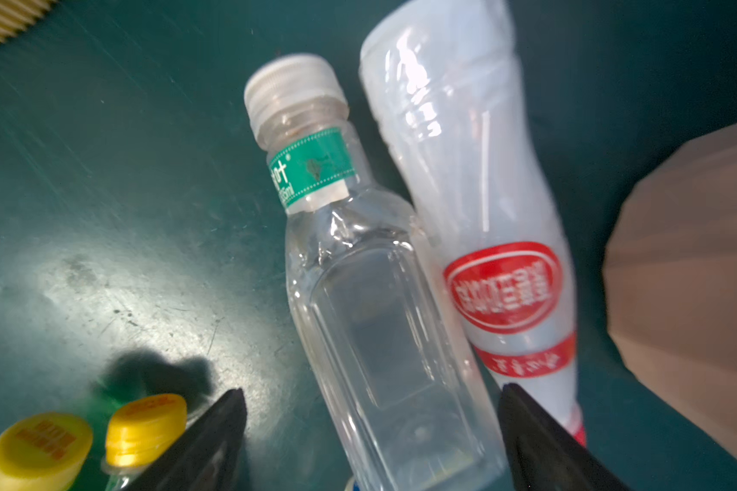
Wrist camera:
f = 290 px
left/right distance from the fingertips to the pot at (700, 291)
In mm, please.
132 right

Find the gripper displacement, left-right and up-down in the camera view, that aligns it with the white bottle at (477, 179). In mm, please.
40 right, 59 up

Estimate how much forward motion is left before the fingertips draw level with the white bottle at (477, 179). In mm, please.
35

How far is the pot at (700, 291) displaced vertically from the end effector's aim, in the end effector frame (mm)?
19 up

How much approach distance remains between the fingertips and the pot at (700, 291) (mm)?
29

